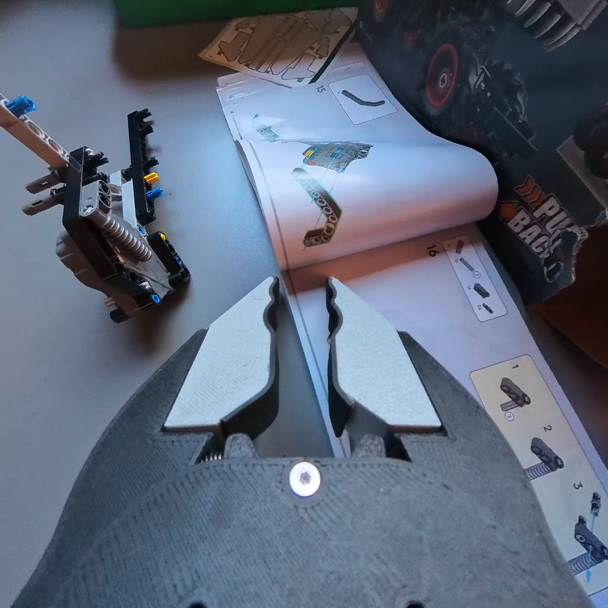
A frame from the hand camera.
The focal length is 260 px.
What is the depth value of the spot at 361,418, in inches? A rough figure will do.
3 in
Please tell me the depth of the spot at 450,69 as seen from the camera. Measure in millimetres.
146 mm
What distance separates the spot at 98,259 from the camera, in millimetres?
108 mm
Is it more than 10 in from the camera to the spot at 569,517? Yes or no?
No
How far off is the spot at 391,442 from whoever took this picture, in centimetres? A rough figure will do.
6 cm
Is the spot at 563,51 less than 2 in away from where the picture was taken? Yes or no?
No
